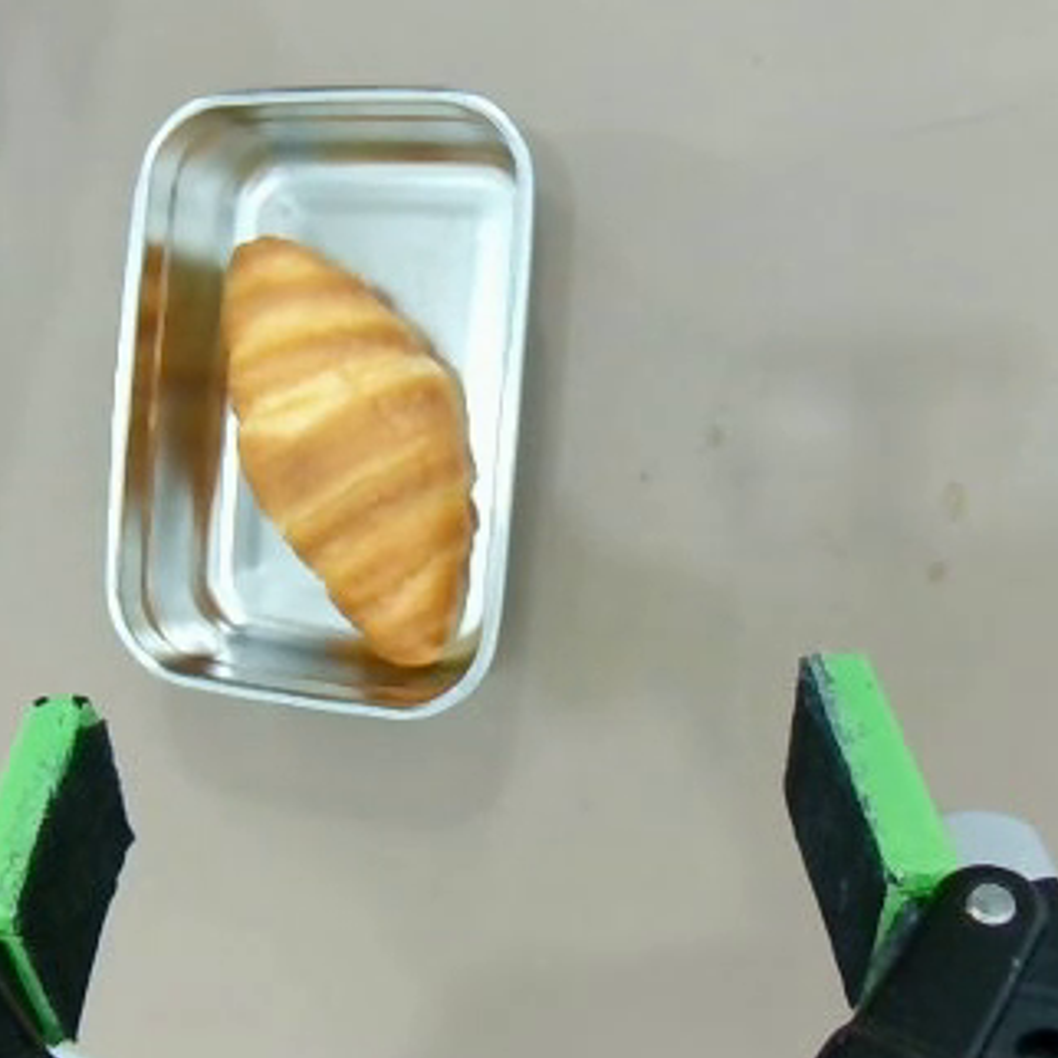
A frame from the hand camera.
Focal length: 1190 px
> Guess the length of the container at [405, 188]. Give it in cm.
That's around 19.1cm.
> Work out how long the croissant at [346, 405] is. Give it in cm.
Roughly 12.4cm.
> Determine whether the croissant at [346, 405] is wider than 11cm. True or false?
false
> What's the camera's distance to the container at [405, 188]? Give it in cm.
I'd estimate 39.3cm.
> Would the container at [405, 188] make it through a 7.3cm-wide passage? True or false?
false
> Depth of the croissant at [346, 405] from the viewer? Give it in cm.
Roughly 34.9cm.
